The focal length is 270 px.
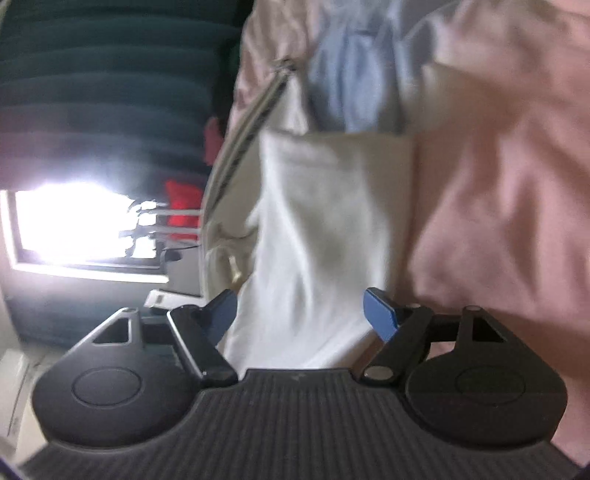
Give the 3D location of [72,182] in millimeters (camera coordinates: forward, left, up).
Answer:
(1248, 1427, 330)

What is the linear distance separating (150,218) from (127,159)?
48.3 cm

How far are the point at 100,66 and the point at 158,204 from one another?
0.960m

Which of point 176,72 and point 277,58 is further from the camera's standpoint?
point 176,72

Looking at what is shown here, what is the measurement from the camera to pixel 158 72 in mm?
1217

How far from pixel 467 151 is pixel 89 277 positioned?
2.285m

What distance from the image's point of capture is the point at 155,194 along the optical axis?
1497mm

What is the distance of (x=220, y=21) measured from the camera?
1184 millimetres

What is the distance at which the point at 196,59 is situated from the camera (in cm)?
125.7

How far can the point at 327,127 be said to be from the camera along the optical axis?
0.259 metres

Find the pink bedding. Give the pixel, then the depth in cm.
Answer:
(497, 185), 11.0 cm

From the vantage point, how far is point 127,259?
1.774 metres

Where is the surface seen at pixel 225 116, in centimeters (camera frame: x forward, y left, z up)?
(121.5, 36.3, 57.6)

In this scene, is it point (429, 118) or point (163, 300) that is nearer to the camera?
point (429, 118)

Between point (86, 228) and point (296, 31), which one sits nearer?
point (296, 31)

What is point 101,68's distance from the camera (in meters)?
1.054

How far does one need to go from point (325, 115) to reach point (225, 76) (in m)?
1.153

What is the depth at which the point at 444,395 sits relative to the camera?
45mm
